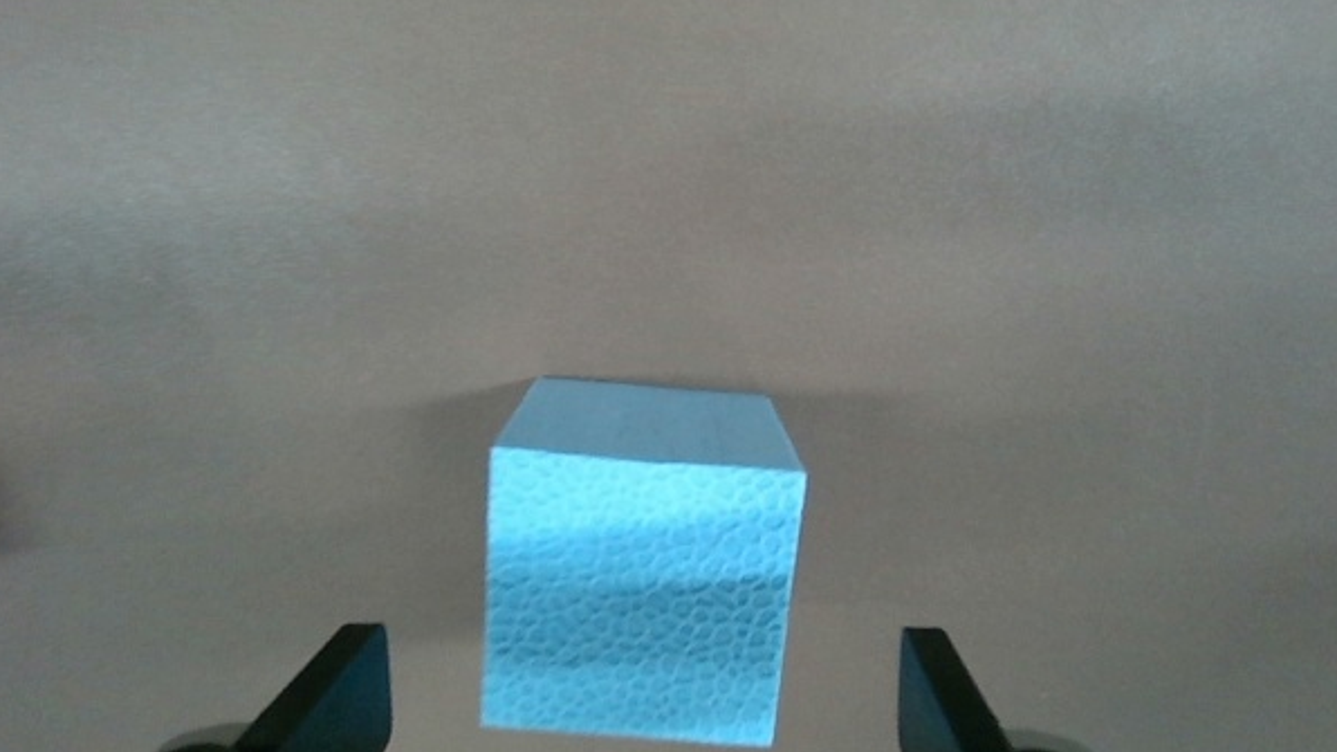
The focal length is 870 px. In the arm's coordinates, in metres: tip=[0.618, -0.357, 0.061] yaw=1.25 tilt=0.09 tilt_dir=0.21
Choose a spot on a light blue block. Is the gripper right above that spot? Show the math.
Light blue block: pixel (638, 566)
Going straight down, the gripper lands at: (643, 662)
Error right in the picture ~ 0.000 m
Error up in the picture ~ 0.020 m
Picture right, in the arm's axes = (cos(yaw), sin(yaw)) = (cos(1.25), sin(1.25)) = (0.315, 0.949)
Picture up, in the arm's axes = (-sin(yaw), cos(yaw)) = (-0.949, 0.315)
Move = error right * picture right + error up * picture up = 0.000 * (0.315, 0.949) + 0.020 * (-0.949, 0.315) = (-0.019, 0.006) m
Goal = tip + move = (0.618, -0.357) + (-0.019, 0.006) = (0.599, -0.351) m
Length of the move = sqrt((-0.019)**2 + 0.006**2) = 0.01992 m
Lined up (within 0.02 m)? 0.01992 < 0.02, so yes
